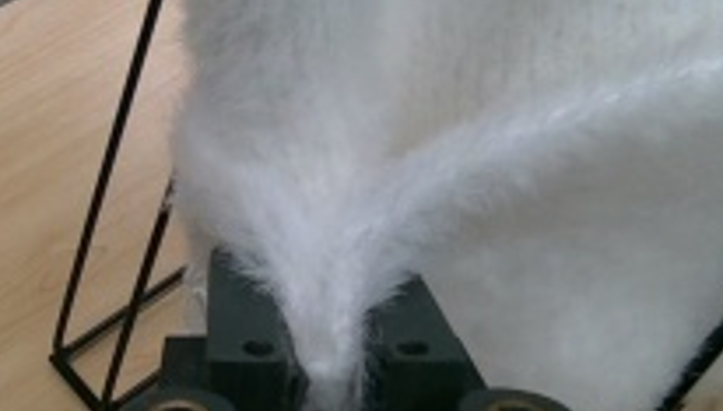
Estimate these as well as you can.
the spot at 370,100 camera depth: 9.8 cm
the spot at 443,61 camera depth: 10.1 cm
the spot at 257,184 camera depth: 9.3 cm
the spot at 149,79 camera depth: 37.4 cm
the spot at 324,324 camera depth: 8.7 cm
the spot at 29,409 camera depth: 24.4 cm
